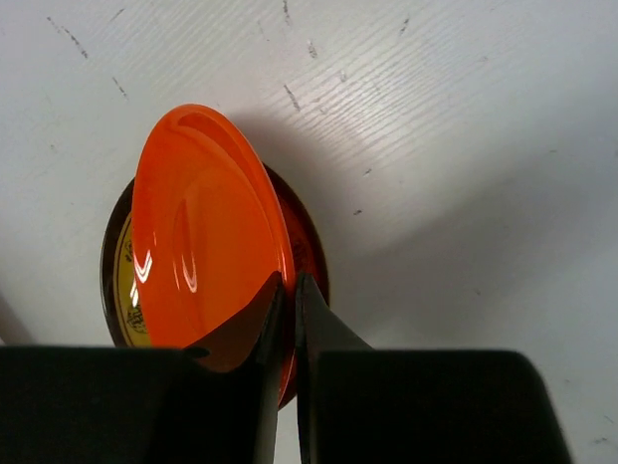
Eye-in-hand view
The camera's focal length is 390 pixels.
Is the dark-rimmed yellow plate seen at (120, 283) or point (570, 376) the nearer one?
Between the dark-rimmed yellow plate seen at (120, 283) and point (570, 376), the lens is nearest to point (570, 376).
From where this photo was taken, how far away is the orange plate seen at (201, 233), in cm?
The distance between the lens and the orange plate seen at (201, 233) is 18.8 cm.
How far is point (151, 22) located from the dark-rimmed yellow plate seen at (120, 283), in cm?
The dark-rimmed yellow plate seen at (120, 283) lies at a distance from point (151, 22) of about 14.7 cm.
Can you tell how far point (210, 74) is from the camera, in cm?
Seen from the camera, point (210, 74) lies at a depth of 21.1 cm.
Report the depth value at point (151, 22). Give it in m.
The z-distance from the camera to point (151, 22) is 0.213 m.
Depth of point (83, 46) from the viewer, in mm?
In this image, the depth of point (83, 46) is roughly 226 mm.
